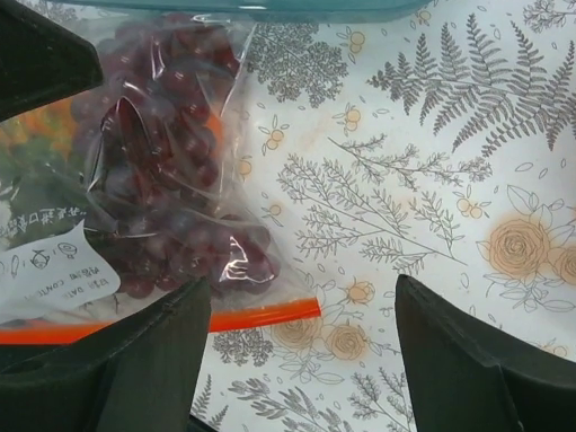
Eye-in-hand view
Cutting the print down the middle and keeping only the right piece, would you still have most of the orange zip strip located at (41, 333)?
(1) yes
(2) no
2
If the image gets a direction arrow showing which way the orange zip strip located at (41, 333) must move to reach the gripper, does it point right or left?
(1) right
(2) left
1
